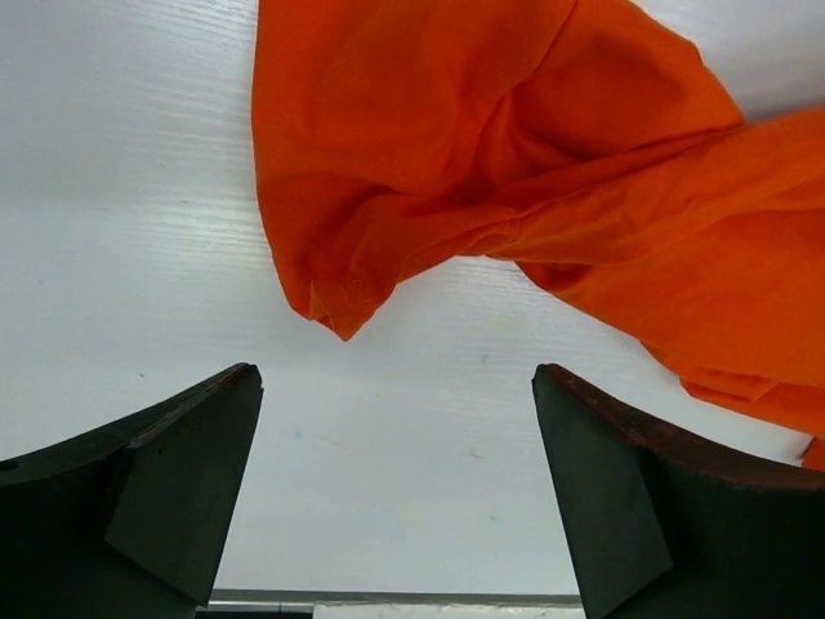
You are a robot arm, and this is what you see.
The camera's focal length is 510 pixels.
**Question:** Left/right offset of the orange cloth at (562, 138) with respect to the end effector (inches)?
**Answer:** The arm's lateral step to align the jaws with the orange cloth at (562, 138) is 2.4 in right.

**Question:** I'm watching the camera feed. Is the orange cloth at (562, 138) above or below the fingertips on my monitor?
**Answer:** In the frame, the orange cloth at (562, 138) is above the fingertips.

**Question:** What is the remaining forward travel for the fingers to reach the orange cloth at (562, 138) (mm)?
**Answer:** In the gripper's forward direction, the gap from the tips to the orange cloth at (562, 138) measures 90 mm.

